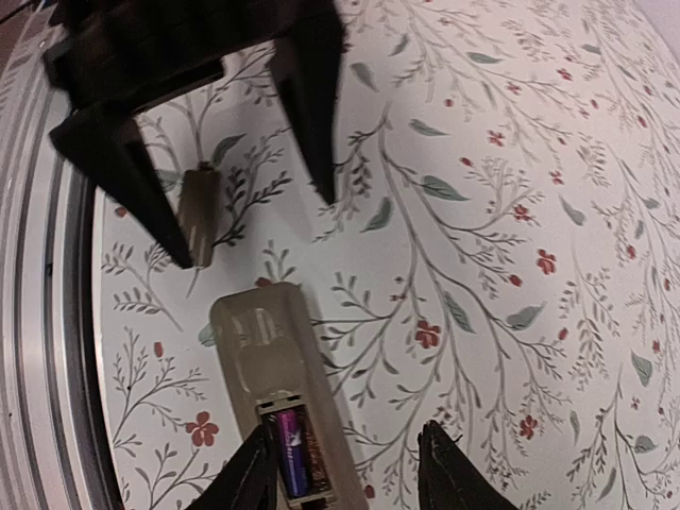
Q: Where along the depth axis is the point at [44, 118], counting from the camera? [mm] Just the number.
A: 208
Q: Where along the depth axis is the point at [469, 63], counting from the camera? [mm] Just the number.
A: 254
Q: Where along the depth axis is the point at [553, 102], counting from the camera? [mm] Just the number.
A: 253
Q: Where along the depth axis is the point at [443, 248], counting from the camera? [mm] Just the number.
A: 206
